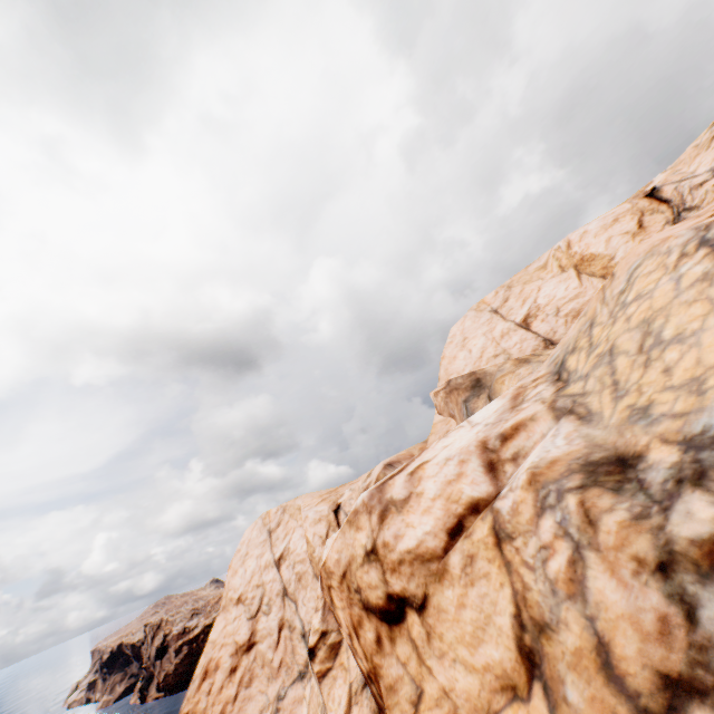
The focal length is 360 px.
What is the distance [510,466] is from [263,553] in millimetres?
42746

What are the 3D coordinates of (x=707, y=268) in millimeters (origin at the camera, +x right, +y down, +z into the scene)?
(8953, -2263, 9109)

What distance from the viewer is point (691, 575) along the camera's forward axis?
21.7 ft

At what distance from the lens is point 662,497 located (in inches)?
295

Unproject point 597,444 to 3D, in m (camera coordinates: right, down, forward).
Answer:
(6.40, 2.33, 9.51)

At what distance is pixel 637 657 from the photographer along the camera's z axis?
682cm

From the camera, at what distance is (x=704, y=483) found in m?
6.91

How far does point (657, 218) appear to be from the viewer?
80.9 feet

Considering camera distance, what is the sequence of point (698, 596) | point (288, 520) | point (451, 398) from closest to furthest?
point (698, 596) < point (451, 398) < point (288, 520)

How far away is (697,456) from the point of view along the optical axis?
23.8 ft

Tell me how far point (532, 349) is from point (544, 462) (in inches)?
970

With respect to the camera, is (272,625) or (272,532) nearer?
(272,625)

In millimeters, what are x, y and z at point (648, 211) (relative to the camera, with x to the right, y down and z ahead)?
(20698, -10329, 25328)

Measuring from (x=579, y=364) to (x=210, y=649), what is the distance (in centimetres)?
5132

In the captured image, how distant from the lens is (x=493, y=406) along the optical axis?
14266 mm

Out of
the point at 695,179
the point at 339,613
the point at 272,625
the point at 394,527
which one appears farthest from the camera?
the point at 272,625

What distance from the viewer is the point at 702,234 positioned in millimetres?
9781

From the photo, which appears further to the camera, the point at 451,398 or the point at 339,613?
the point at 451,398

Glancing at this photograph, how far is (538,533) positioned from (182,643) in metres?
102

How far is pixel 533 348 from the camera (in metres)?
31.7

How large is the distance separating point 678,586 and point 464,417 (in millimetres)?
25688

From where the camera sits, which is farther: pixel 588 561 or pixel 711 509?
pixel 588 561

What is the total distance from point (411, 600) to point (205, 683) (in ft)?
142
